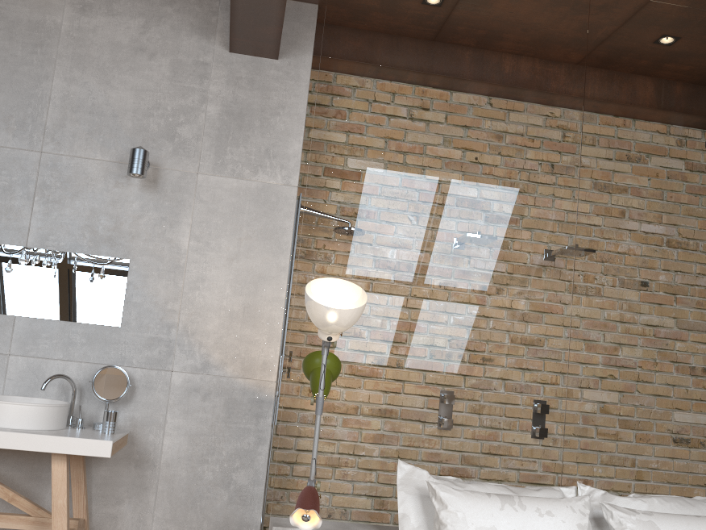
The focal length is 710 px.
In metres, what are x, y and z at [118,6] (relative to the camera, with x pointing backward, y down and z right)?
(-4.14, -1.49, -1.36)

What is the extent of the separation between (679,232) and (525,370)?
1132 mm

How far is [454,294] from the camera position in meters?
3.57

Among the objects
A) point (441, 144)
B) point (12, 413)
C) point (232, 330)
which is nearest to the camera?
point (12, 413)

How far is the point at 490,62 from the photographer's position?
3.78m

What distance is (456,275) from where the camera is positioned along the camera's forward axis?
141 inches

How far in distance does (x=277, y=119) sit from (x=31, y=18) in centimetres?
150

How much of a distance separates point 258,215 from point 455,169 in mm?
1170

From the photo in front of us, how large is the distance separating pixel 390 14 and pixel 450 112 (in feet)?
1.95

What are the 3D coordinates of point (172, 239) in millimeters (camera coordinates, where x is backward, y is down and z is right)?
(-4004, -141, -1016)

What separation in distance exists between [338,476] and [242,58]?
244cm

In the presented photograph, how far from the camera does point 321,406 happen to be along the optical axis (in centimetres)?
302

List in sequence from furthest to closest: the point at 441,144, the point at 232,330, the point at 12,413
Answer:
1. the point at 232,330
2. the point at 441,144
3. the point at 12,413

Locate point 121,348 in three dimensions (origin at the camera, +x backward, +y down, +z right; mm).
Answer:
(-3876, 456, -1273)

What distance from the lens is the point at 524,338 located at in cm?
360

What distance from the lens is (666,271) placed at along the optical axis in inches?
149

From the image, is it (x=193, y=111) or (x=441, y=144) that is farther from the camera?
(x=193, y=111)

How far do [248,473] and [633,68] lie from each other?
3.02m

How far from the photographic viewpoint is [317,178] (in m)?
3.54

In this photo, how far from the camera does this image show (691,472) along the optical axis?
12.0 feet

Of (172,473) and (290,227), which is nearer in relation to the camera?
(172,473)

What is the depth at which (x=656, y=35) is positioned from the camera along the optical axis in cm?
396

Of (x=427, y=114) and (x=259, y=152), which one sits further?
(x=259, y=152)
